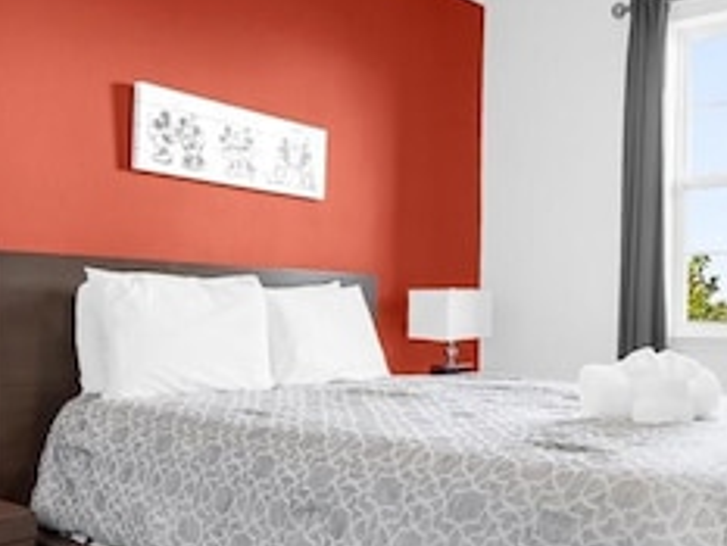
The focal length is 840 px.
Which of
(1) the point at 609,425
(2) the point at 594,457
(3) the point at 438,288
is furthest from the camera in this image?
(3) the point at 438,288

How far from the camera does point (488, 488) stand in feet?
5.31

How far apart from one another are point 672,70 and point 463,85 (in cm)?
121

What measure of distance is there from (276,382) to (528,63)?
255 centimetres

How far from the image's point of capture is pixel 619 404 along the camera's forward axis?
7.29 feet

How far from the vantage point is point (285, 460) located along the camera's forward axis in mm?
2007

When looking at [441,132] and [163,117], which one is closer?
[163,117]

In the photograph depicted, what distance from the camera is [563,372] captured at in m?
4.45

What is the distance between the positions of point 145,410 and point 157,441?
0.49 feet

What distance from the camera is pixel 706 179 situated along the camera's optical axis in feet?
13.6

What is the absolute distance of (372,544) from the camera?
1756mm

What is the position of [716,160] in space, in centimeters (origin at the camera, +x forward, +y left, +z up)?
(413, -179, 56)

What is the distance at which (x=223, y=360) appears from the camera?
292cm

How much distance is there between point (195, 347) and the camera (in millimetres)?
2873

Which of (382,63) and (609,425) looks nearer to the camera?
(609,425)

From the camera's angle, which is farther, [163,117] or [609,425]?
[163,117]

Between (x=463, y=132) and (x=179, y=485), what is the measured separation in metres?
3.20

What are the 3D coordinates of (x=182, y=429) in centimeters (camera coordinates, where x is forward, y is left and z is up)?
(231, 48, -43)

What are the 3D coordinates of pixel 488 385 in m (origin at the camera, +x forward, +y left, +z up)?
(3.05, -0.47, -0.42)

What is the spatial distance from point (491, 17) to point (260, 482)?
12.1 feet

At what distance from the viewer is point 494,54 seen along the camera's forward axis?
194 inches

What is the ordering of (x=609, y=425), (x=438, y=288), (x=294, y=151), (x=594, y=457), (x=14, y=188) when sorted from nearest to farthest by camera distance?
(x=594, y=457), (x=609, y=425), (x=14, y=188), (x=294, y=151), (x=438, y=288)

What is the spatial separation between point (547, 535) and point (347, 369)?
2.01m
